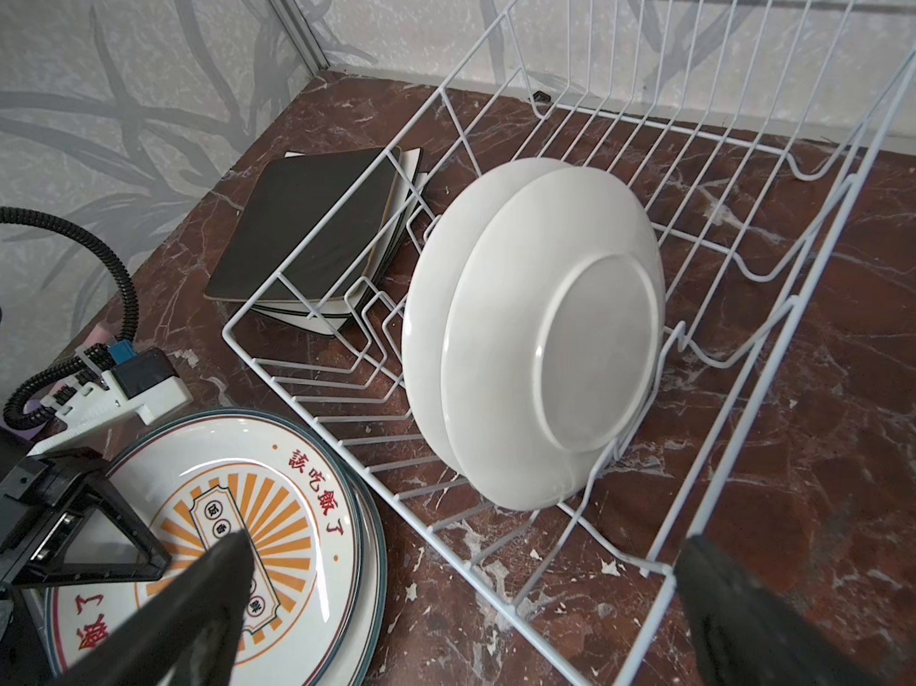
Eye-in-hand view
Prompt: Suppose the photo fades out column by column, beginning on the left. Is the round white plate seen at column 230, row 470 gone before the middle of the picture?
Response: yes

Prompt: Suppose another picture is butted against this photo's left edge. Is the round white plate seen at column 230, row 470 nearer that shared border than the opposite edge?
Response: yes

